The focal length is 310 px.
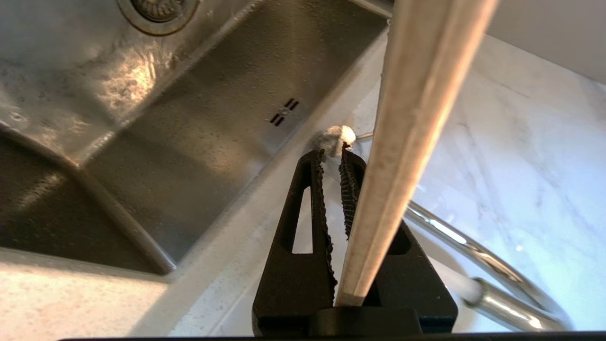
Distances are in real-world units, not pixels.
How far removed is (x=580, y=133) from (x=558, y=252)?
0.709ft

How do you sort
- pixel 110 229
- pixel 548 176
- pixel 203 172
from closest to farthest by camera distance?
pixel 110 229, pixel 203 172, pixel 548 176

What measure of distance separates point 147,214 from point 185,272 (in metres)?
0.087

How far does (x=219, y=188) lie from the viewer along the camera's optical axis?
15.04 inches

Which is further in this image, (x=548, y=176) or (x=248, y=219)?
(x=548, y=176)

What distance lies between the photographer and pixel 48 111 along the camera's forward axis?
32.8 cm

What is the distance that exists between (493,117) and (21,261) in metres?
0.616

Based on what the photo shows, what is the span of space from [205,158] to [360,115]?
27.1 cm

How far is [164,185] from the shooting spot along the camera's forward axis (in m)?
0.383

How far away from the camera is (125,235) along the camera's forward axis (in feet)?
1.138

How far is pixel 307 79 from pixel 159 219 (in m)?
0.272

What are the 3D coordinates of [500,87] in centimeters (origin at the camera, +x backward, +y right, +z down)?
(-54.3, 35.5, -15.4)

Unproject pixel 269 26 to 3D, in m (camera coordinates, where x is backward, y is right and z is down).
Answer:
(-0.475, -0.054, -0.229)

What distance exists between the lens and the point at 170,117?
420 mm

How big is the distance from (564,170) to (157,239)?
0.600m

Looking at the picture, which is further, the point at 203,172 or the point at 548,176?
the point at 548,176

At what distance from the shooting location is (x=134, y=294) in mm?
278

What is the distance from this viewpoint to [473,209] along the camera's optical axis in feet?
1.501

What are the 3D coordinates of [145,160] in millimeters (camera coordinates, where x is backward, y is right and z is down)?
(-396, -207, -15)

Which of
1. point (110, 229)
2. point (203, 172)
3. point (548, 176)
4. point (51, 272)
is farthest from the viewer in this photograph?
point (548, 176)

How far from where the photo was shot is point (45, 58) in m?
0.304

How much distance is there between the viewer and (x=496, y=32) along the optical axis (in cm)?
58.1

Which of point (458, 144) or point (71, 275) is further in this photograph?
point (458, 144)
